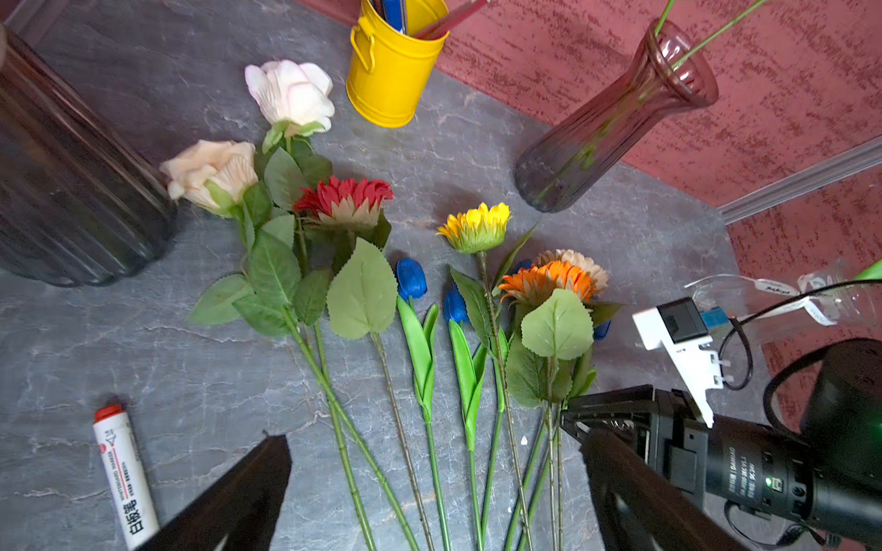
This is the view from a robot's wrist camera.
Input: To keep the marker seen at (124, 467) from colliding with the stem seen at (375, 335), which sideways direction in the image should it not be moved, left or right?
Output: right
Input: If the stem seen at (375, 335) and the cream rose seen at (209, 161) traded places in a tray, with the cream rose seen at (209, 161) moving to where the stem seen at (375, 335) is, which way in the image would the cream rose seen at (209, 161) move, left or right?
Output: right
